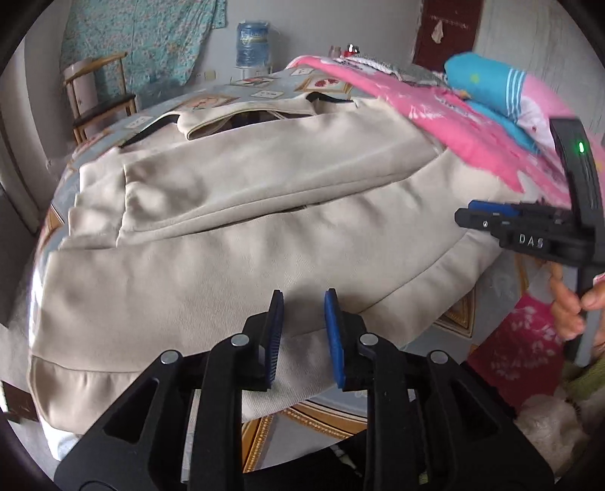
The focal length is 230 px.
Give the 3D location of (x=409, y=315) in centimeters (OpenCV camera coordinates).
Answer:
(6.0, 4.1, 11.7)

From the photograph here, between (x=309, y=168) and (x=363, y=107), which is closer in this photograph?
(x=309, y=168)

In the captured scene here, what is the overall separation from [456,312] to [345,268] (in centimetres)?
9.4

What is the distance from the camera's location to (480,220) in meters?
0.160

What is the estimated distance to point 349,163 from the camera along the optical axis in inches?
8.55

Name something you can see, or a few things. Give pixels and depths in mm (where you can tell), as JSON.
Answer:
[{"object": "wooden chair", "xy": [104, 109]}, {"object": "blue pillow", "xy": [488, 83]}, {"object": "sleeve", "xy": [265, 174], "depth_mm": 211}, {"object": "water jug", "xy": [252, 44]}, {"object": "large beige sweatshirt", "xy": [246, 257], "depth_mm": 142}, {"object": "patterned grey sheet", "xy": [265, 85], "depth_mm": 502}]

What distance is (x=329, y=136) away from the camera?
10.61 inches

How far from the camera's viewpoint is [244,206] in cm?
16.9

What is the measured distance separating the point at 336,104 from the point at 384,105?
0.285ft

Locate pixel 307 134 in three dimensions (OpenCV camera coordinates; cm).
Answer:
(0.6, -13.9, 27.5)

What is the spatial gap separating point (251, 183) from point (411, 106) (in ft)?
1.472

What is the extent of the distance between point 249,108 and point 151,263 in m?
0.245

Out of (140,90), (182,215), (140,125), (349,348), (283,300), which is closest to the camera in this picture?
(349,348)

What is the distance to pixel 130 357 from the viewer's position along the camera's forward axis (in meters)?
0.091

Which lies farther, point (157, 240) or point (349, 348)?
point (157, 240)

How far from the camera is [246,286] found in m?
0.130

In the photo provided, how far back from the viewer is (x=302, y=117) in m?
0.298

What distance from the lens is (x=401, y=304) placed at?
0.403ft
